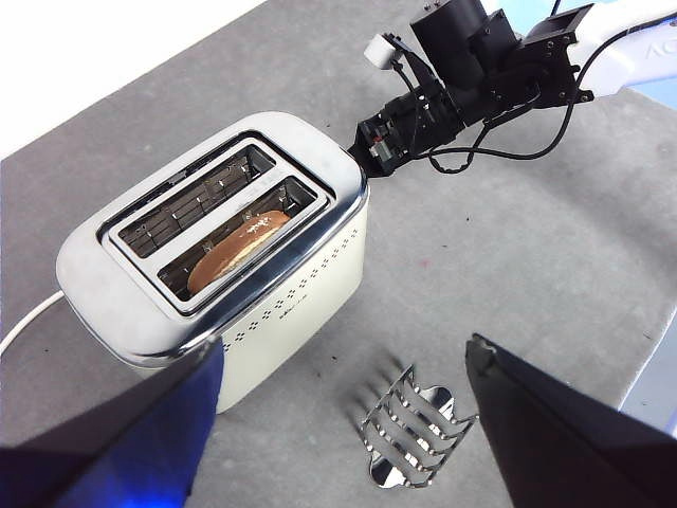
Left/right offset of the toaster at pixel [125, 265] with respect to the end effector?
171 millimeters to the left.
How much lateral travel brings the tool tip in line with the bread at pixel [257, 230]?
72 millimeters to the left.
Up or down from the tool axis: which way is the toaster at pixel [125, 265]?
Down.
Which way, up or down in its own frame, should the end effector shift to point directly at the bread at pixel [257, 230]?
Down.
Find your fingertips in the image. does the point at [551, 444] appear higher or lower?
Lower.
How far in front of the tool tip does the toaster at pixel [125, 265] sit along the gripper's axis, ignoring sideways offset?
231 millimeters.
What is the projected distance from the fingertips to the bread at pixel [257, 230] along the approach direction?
258 millimeters.
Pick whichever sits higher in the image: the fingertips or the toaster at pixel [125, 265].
The toaster at pixel [125, 265].
